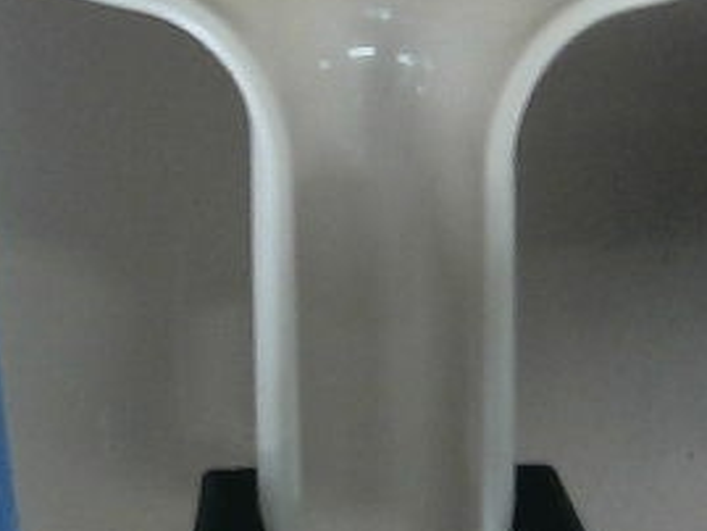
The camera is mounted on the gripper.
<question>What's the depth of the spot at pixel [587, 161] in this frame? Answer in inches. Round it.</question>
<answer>It's 9 inches away.</answer>
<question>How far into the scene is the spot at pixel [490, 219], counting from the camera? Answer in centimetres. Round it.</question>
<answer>Its depth is about 15 centimetres.</answer>
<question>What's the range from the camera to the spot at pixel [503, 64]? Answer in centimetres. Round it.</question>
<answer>Close to 15 centimetres.</answer>
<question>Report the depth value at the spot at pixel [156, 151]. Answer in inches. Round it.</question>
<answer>Estimated at 8 inches.</answer>
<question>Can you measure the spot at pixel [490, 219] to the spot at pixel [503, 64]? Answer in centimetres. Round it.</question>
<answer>I'd say 2 centimetres.</answer>
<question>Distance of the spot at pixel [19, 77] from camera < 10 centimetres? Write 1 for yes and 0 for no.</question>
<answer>0</answer>
